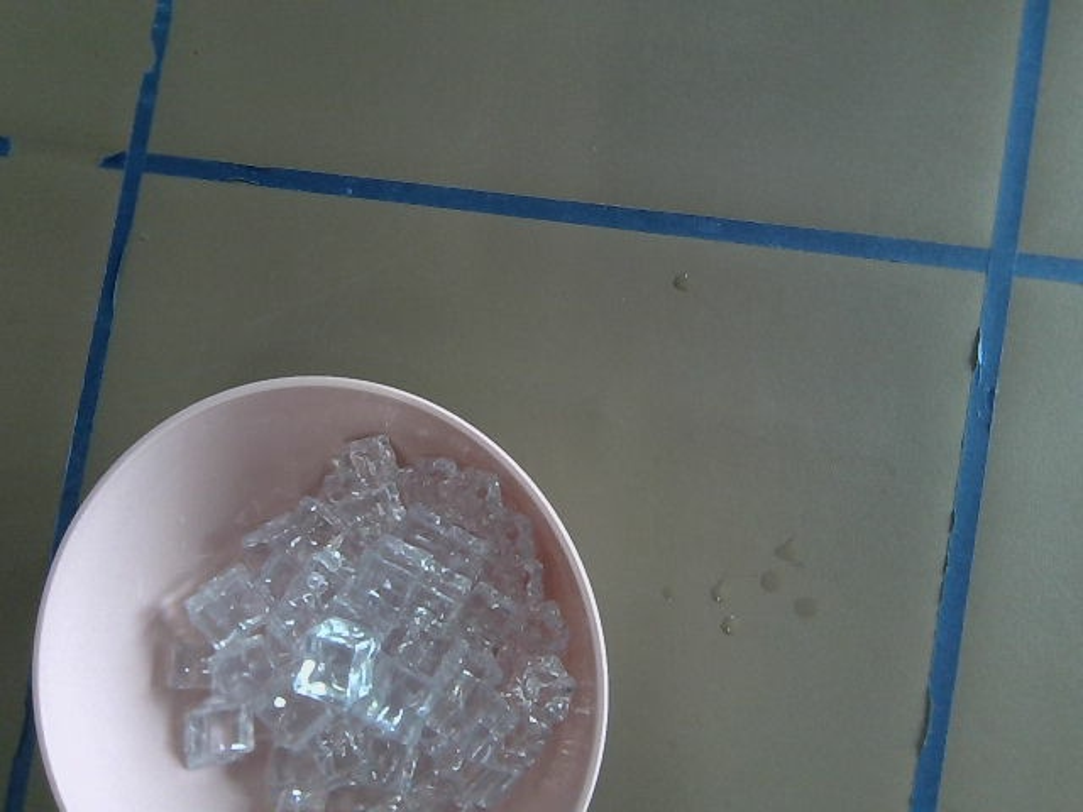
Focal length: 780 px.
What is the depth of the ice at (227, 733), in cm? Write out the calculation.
Physical size ≈ 2.8 cm
Endpoints: (185, 733), (252, 733)
Size in the image = 252 - 185 = 67 px
Distance from the camera = focal length × physical size / size in the image = 780 × 2.8 / 67 = 32.6 cm
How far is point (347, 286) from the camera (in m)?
0.368
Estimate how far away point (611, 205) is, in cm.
35.3
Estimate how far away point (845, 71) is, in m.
0.342
